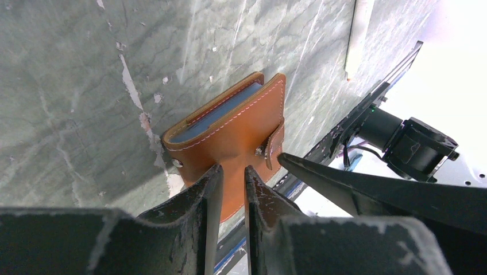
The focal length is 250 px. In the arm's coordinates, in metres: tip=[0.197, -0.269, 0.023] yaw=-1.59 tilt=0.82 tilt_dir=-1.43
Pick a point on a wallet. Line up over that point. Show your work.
Wallet: at (228, 134)
Going straight down, the gripper lands at: (227, 164)
Error right in the image ≈ 0.002 m
Error up in the image ≈ 0.024 m
Image right, in the arm's axes = (cos(yaw), sin(yaw)) = (cos(-1.59), sin(-1.59)) = (-0.019, -1.000)
Image up, in the arm's axes = (-sin(yaw), cos(yaw)) = (1.000, -0.019)
Move = error right · image right + error up · image up = 0.002 · (-0.019, -1.000) + 0.024 · (1.000, -0.019) = (0.024, -0.002) m
Goal = tip + move = (0.197, -0.269) + (0.024, -0.002) = (0.221, -0.271) m
Distance to move = √(0.024² + (-0.002)²) = 0.024 m
Lined up already (within 0.02 m)? 0.024 ≥ 0.02, so no
